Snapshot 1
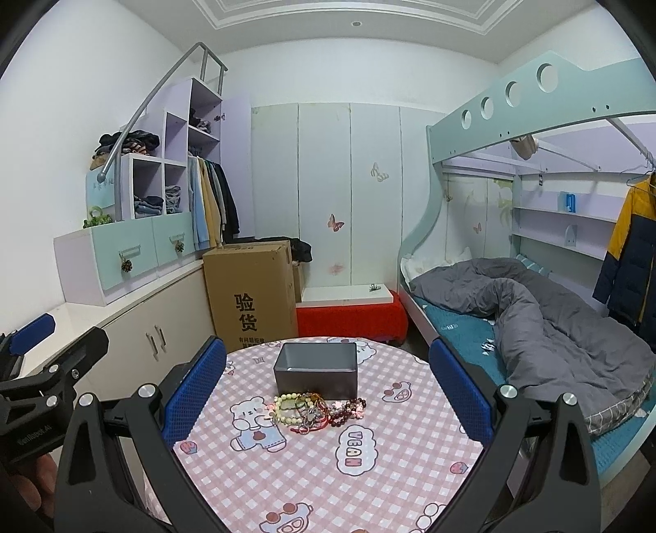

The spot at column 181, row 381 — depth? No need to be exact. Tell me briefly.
Roughly 7 centimetres.

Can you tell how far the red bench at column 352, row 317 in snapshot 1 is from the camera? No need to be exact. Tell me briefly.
Roughly 169 centimetres from the viewpoint.

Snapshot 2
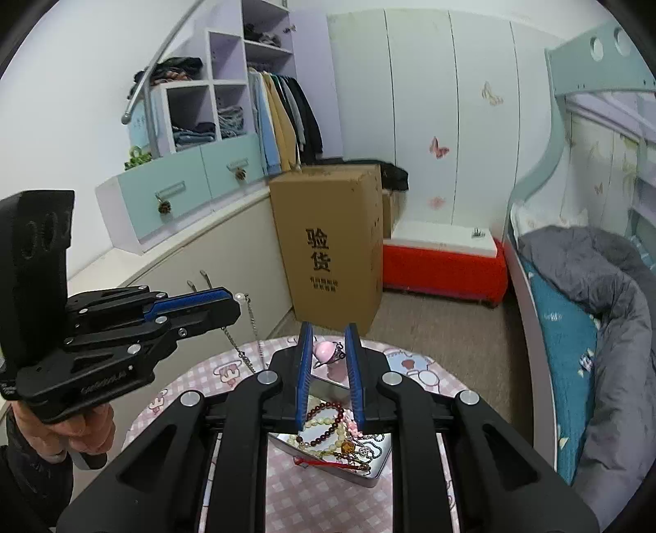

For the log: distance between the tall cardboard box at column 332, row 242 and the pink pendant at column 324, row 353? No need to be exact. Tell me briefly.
Roughly 100 centimetres in a straight line.

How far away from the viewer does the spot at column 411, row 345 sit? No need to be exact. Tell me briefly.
Around 124 centimetres.

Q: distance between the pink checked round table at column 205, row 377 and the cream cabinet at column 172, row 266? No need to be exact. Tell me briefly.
Roughly 51 centimetres.

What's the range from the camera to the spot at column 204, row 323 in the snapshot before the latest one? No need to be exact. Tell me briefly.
Roughly 125 centimetres.

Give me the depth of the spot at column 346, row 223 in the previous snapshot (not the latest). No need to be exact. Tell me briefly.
Approximately 190 centimetres.

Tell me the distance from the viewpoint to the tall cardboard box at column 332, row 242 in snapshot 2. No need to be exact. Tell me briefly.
It's about 111 centimetres away.

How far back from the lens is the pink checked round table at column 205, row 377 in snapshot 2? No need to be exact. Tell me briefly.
I'd estimate 36 centimetres.

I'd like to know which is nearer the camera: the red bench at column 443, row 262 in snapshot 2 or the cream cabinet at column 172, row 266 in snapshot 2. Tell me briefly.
the cream cabinet

